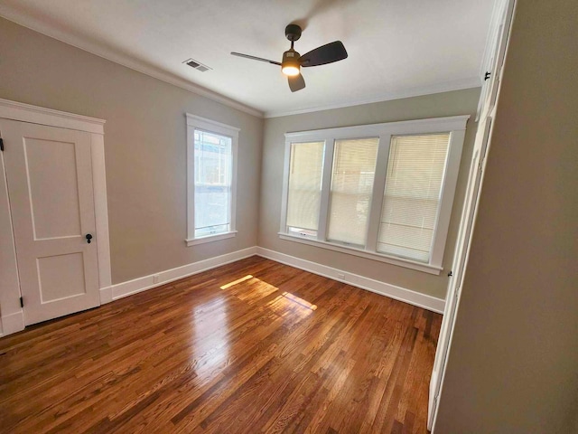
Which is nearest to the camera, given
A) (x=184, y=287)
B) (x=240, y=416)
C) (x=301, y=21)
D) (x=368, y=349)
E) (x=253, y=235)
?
(x=240, y=416)

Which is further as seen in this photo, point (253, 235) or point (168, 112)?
point (253, 235)

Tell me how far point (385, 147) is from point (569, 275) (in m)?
2.47

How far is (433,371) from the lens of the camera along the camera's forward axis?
1.84 meters

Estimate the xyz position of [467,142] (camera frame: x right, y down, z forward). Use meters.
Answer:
(2.10, -0.88, 2.55)

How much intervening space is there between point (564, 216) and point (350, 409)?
1.67 meters

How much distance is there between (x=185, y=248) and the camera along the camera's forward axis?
3.44 m

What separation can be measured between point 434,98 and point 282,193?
269 cm

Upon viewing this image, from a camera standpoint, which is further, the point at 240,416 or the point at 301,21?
the point at 301,21

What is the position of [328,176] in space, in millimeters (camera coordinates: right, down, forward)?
(656, -671, 3621)

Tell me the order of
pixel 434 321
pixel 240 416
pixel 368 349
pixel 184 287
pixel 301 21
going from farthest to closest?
pixel 184 287 → pixel 434 321 → pixel 368 349 → pixel 301 21 → pixel 240 416

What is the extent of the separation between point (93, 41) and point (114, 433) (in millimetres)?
3361

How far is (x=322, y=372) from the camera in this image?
183 cm

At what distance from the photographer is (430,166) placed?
9.19 feet

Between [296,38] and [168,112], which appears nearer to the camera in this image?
[296,38]

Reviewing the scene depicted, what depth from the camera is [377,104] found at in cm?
313

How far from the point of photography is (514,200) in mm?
938

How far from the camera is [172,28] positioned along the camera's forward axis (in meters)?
1.95

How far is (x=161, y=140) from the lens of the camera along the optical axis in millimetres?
2928

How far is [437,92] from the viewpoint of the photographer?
271cm

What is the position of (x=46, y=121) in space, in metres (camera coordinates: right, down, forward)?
(-2.32, -0.91, 2.07)

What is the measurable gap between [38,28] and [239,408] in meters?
3.63

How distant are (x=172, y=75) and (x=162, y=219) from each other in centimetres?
193
